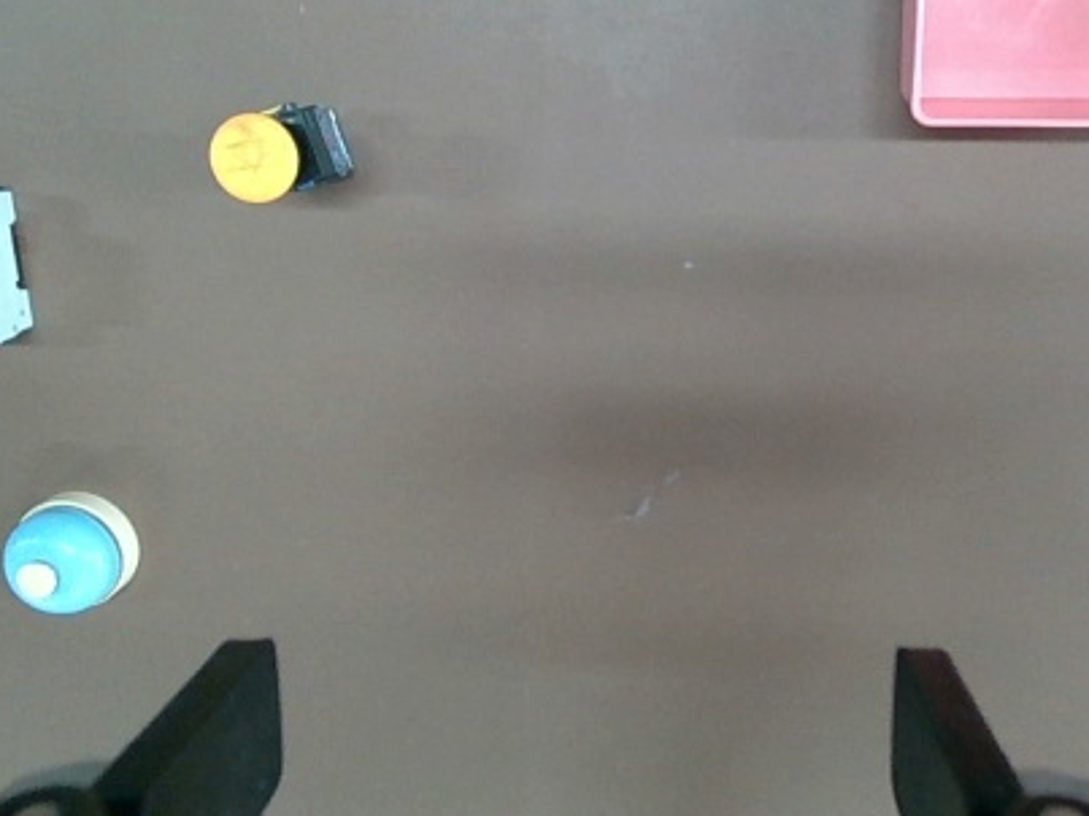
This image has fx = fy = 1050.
camera depth of the yellow button at (255, 152): 45.4 centimeters
breadth of the yellow button at (255, 152): 3.7 centimeters
